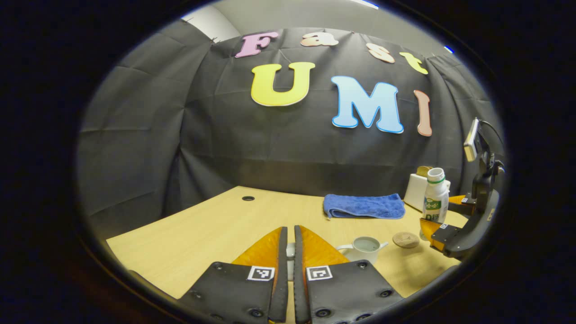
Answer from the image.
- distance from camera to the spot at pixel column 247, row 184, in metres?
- 0.756 m.
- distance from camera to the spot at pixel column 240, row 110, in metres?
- 0.674 m.
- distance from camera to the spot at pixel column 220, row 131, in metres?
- 0.690 m.
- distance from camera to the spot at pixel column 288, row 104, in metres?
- 0.642 m.
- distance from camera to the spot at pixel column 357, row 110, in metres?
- 0.600 m.
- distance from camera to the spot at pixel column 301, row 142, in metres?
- 0.666 m.
